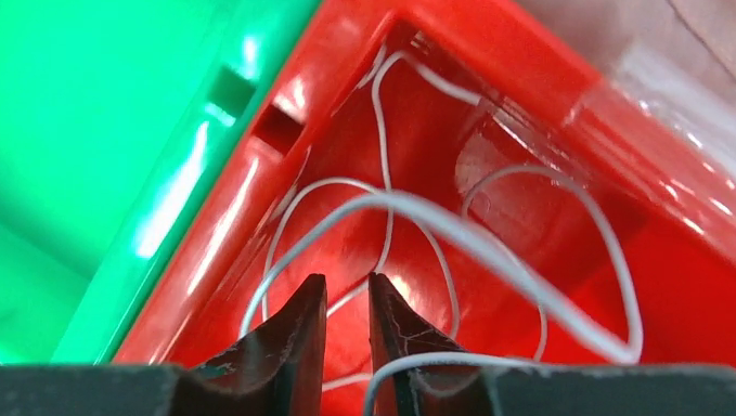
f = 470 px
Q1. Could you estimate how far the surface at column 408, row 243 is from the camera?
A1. It's about 0.16 m away.

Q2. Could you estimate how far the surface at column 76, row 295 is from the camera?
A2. It's about 0.17 m away.

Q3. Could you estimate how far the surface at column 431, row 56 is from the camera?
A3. It's about 0.13 m away.

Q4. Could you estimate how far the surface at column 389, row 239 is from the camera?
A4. It's about 0.16 m away.

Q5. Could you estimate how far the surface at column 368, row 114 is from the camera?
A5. It's about 0.14 m away.

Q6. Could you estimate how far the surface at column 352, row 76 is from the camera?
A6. It's about 0.08 m away.

